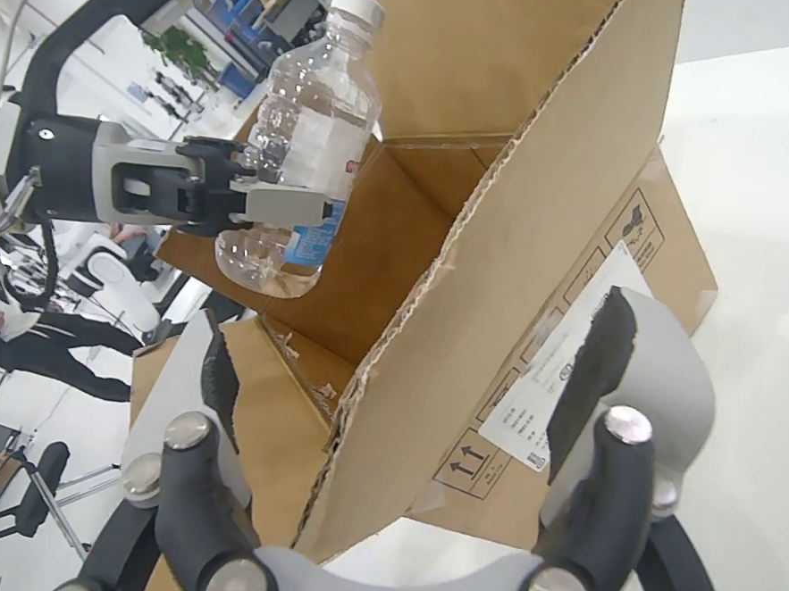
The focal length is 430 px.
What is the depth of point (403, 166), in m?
0.430
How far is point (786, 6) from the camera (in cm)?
119.8
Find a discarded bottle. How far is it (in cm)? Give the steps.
Pixel: (318, 112)
Opposite edges: (255, 123), (361, 159)
Size in the image = √((361 − 255)² + (159 − 123)²) = 112 px
Physical size ≈ 6.2 cm
Distance from the camera = focal length × physical size / size in the image = 430 × 6.2 / 112 = 23.8 cm
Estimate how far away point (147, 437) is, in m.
0.082
